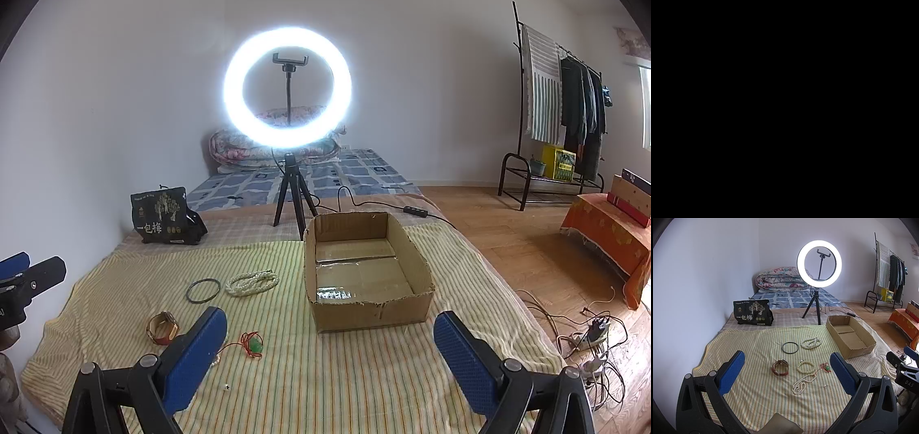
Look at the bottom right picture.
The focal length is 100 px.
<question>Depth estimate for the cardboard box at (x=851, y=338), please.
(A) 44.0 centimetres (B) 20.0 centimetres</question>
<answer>(A) 44.0 centimetres</answer>
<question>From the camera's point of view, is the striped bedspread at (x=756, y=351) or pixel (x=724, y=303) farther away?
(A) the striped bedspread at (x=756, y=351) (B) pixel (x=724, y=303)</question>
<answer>(B) pixel (x=724, y=303)</answer>
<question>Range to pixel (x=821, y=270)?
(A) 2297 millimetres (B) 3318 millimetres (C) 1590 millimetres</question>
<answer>(C) 1590 millimetres</answer>
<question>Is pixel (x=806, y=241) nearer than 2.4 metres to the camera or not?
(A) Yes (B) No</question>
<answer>(A) Yes</answer>
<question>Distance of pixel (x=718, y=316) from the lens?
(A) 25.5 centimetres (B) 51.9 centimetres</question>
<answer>(B) 51.9 centimetres</answer>
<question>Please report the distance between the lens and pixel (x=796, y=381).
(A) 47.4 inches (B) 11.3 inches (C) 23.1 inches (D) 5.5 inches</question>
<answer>(B) 11.3 inches</answer>
